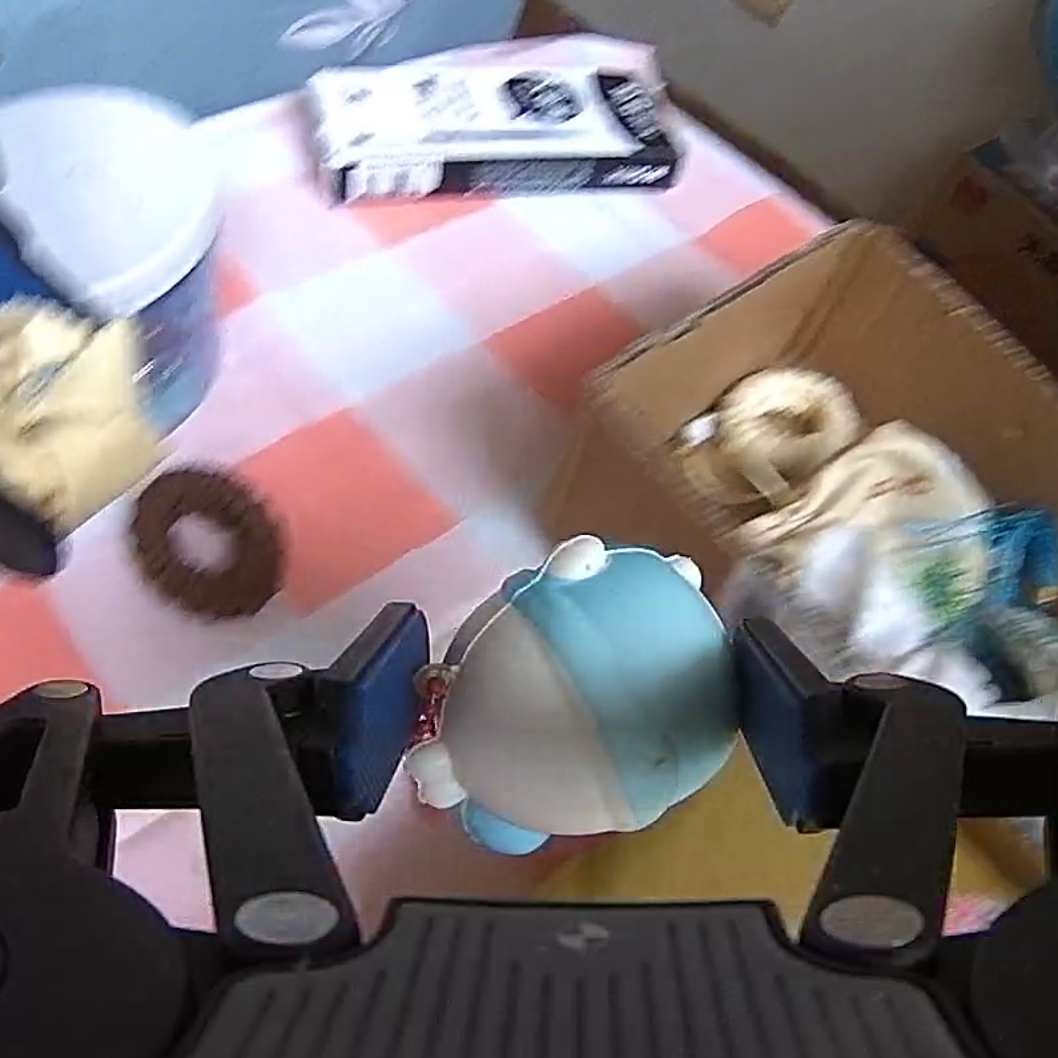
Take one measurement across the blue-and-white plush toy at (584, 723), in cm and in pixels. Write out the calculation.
Actual size ≈ 4.0 cm
Opposite edges: (500, 589), (647, 823)
Apparent size = √((647 - 500)² + (823 - 589)²) = 276 px
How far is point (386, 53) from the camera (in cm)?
83.7
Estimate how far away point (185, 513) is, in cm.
26.4
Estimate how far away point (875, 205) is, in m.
1.303
